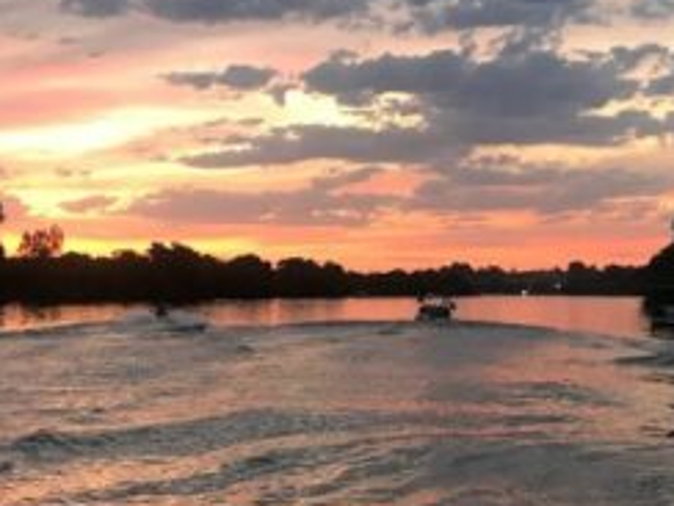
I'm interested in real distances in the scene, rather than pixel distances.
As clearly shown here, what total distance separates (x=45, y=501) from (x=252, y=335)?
5390 cm

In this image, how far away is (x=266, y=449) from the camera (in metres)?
22.3

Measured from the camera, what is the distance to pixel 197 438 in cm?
2417

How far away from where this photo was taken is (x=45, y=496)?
17327 mm

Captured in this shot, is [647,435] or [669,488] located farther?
[647,435]

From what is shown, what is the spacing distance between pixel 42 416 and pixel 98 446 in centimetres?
567

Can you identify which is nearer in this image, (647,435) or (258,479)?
(258,479)

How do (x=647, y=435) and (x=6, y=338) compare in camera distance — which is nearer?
(x=647, y=435)

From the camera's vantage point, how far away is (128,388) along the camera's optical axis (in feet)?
118

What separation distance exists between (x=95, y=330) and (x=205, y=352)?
1997cm

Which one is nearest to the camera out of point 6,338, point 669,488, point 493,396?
point 669,488

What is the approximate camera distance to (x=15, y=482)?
1859 centimetres

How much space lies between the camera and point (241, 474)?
19.3 meters

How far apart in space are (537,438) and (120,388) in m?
15.4

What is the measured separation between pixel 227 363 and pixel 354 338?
72.0ft

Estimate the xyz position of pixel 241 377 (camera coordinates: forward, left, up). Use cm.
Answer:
(4020, 307, -400)

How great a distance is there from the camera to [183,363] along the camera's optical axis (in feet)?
154

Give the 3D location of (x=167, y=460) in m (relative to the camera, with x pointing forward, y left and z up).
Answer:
(21.18, 2.89, -3.53)

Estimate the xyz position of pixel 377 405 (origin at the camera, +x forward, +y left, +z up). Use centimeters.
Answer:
(3062, -96, -370)

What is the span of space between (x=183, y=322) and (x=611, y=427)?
55.1m

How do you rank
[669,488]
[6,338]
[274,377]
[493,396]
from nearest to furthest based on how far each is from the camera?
[669,488] → [493,396] → [274,377] → [6,338]

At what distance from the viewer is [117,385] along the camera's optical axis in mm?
36731

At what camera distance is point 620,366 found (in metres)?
48.2
